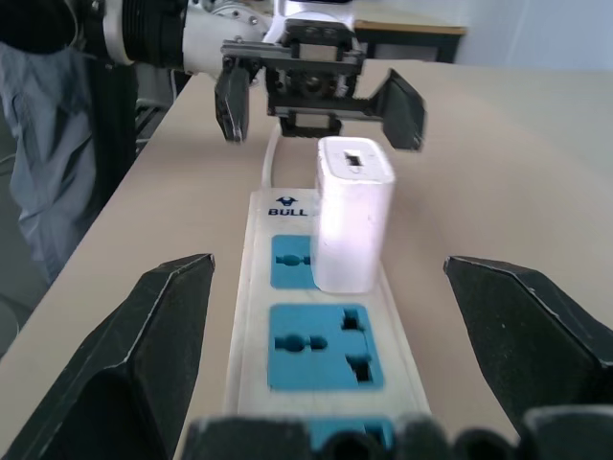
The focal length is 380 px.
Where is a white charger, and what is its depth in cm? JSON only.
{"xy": [356, 179], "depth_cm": 12.2}
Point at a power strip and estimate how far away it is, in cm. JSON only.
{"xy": [280, 211], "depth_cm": 18.9}
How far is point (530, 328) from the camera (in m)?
0.07
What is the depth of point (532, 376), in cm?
7.0
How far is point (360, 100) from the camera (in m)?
0.23
